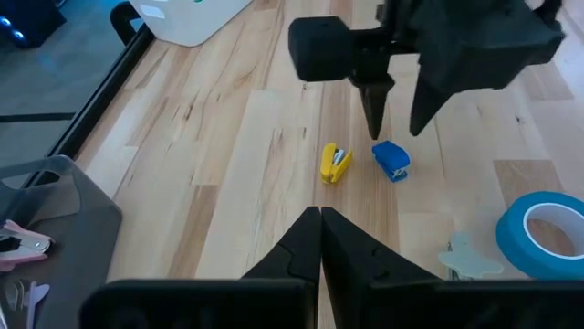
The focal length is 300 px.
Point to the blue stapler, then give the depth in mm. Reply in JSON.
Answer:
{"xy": [391, 160], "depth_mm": 273}

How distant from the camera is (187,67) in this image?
1.518 feet

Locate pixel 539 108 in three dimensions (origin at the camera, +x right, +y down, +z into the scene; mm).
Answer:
(249, -60, 296)

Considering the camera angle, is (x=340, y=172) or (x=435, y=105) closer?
(x=435, y=105)

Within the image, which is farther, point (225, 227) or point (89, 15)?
point (89, 15)

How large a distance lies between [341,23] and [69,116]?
232.7 centimetres

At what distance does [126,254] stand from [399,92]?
341 millimetres

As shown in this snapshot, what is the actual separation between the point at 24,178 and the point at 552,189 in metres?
0.481

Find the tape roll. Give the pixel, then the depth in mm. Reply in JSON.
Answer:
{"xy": [545, 232], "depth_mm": 228}

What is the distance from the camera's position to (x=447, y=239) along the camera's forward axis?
0.789 ft

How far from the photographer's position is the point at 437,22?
0.536ft

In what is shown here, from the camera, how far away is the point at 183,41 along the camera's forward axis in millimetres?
490

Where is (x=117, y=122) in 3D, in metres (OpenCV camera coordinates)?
(-0.249, -0.063, 0.414)

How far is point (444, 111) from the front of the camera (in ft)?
1.038

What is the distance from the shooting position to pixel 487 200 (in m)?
0.252

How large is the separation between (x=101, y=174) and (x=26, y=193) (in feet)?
0.242

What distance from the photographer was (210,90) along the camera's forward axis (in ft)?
1.366

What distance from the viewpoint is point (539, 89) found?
0.310 metres
